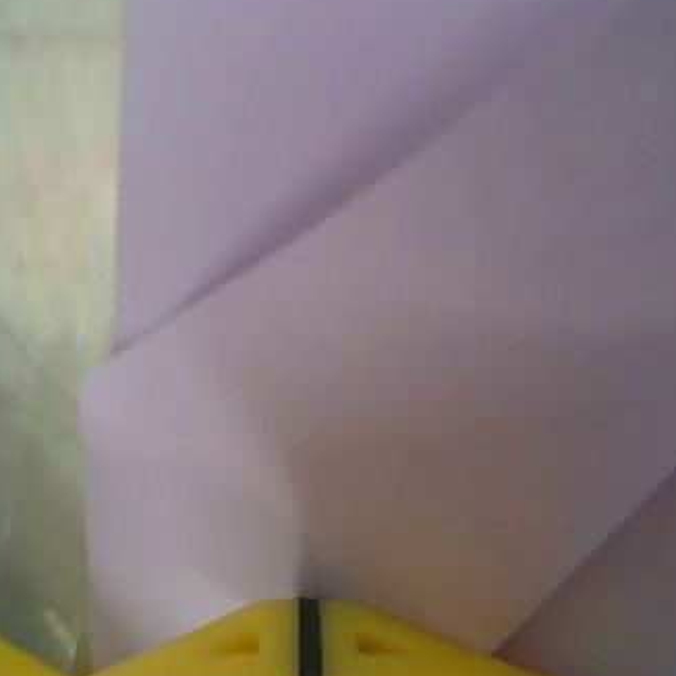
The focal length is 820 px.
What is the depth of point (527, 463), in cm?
6.9
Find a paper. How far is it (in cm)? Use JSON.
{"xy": [407, 417], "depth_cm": 7.5}
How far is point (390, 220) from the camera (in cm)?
7.0
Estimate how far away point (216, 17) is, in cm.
7.5
